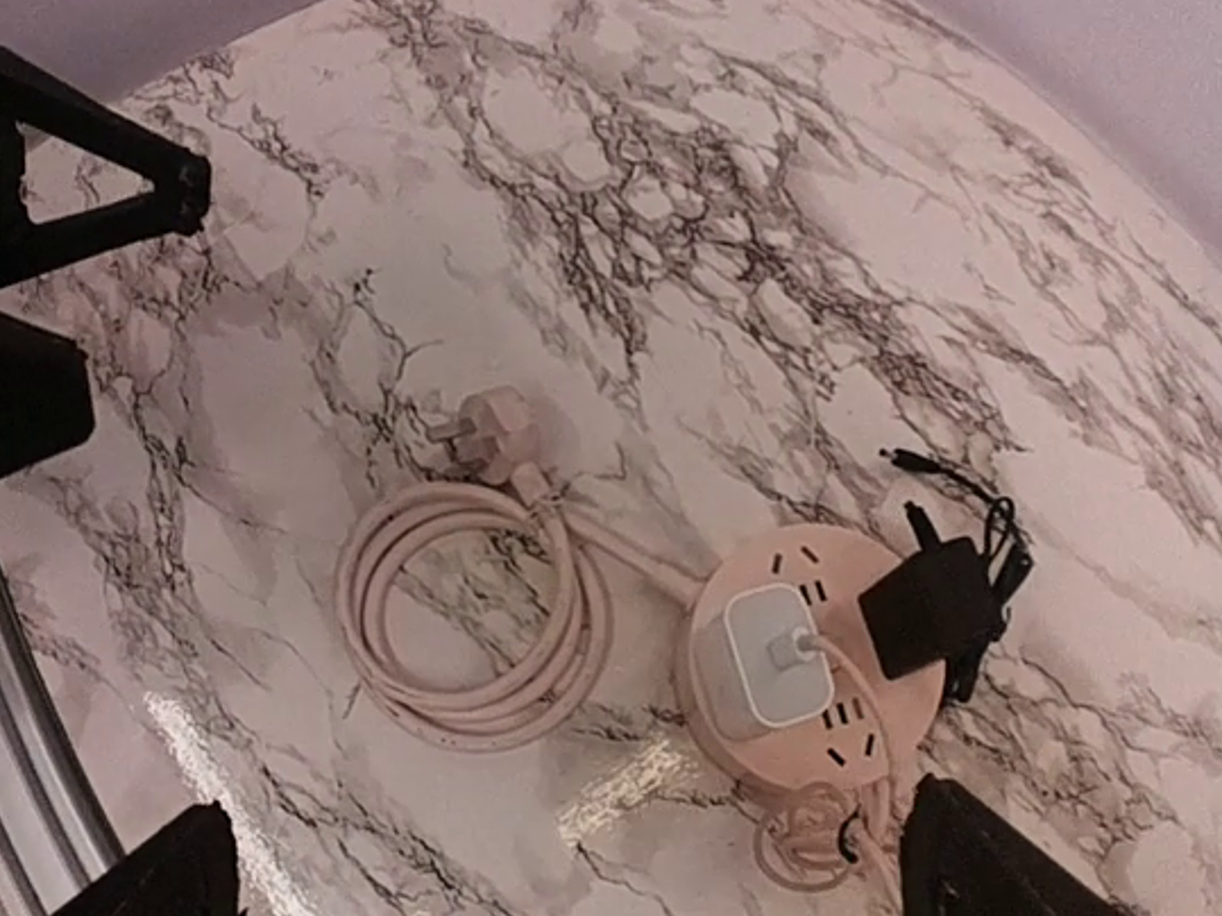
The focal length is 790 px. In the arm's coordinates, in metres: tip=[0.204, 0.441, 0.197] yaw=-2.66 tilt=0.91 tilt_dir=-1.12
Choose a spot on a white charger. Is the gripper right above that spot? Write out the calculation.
White charger: at (783, 651)
Going straight down, the gripper lands at: (542, 831)
Offset right in the picture ≈ 0.070 m
Offset up in the picture ≈ 0.050 m
Picture right, in the arm's axes = (cos(yaw), sin(yaw)) = (cos(-2.66), sin(-2.66)) = (-0.886, -0.463)
Picture up, in the arm's axes = (-sin(yaw), cos(yaw)) = (0.463, -0.886)
Move = offset right * picture right + offset up * picture up = 0.070 * (-0.886, -0.463) + 0.050 * (0.463, -0.886) = (-0.039, -0.077) m
New position = tip + move = (0.204, 0.441) + (-0.039, -0.077) = (0.165, 0.364) m
Length of the move = sqrt((-0.039)^2 + (-0.077)^2) = 0.086 m
Lined up (within 0.02 m)? 0.086 >= 0.02, so no
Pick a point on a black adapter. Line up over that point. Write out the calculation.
Black adapter: at (923, 608)
Going straight down, the gripper lands at: (542, 831)
Offset right in the picture ≈ 0.121 m
Offset up in the picture ≈ 0.062 m
Picture right, in the arm's axes = (cos(yaw), sin(yaw)) = (cos(-2.66), sin(-2.66)) = (-0.886, -0.463)
Picture up, in the arm's axes = (-sin(yaw), cos(yaw)) = (0.463, -0.886)
Move = offset right * picture right + offset up * picture up = 0.121 * (-0.886, -0.463) + 0.062 * (0.463, -0.886) = (-0.078, -0.111) m
New position = tip + move = (0.204, 0.441) + (-0.078, -0.111) = (0.126, 0.330) m
Length of the move = sqrt((-0.078)^2 + (-0.111)^2) = 0.136 m
Lined up to begin with (within 0.02 m)? 0.136 >= 0.02, so no
